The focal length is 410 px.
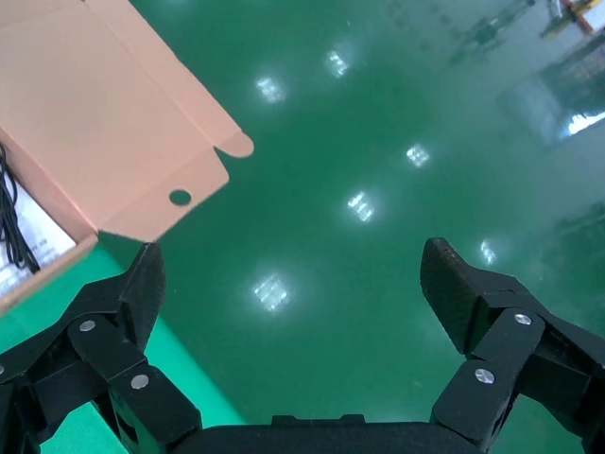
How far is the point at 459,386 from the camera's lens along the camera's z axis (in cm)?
8.3

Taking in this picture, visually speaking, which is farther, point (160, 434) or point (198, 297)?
point (198, 297)

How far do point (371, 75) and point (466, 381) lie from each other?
38.25 inches

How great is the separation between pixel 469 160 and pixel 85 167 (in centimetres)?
93.4

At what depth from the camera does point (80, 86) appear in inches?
16.67

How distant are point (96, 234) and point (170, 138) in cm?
14.5

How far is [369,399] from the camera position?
1.817 feet

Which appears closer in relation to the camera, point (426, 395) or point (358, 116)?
point (426, 395)

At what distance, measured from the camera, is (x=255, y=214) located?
577 mm

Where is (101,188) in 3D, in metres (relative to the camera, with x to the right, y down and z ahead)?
(-0.199, -0.038, 0.392)

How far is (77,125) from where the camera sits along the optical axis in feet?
1.321

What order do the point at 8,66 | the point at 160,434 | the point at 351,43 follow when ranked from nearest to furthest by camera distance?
the point at 160,434
the point at 8,66
the point at 351,43

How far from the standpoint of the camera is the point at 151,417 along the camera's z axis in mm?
72

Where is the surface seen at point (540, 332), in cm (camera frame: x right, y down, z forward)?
(5.6, 2.5, 10.2)

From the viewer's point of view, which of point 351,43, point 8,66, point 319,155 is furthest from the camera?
point 351,43

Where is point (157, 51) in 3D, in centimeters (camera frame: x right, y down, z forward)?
(-18.4, -22.2, 50.8)

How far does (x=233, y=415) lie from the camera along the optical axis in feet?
1.416

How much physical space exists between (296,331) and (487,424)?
471 mm

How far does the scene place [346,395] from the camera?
0.535 meters

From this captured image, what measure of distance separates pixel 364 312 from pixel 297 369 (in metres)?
0.158

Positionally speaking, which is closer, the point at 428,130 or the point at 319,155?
the point at 319,155

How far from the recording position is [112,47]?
47.0 cm

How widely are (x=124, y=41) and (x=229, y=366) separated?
15.98 inches
